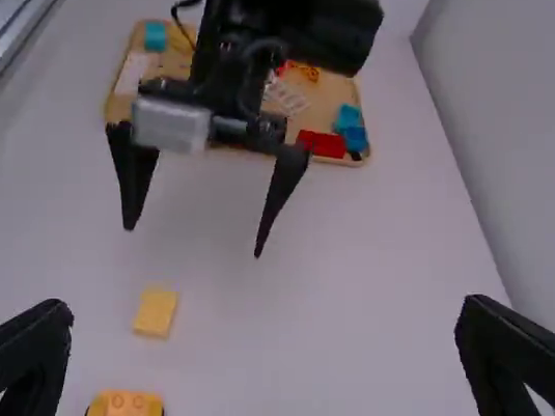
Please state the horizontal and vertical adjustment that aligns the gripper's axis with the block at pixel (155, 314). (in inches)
left 4.1 inches, down 8.5 inches
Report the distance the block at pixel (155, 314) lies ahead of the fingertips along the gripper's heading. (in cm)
21.5 centimeters
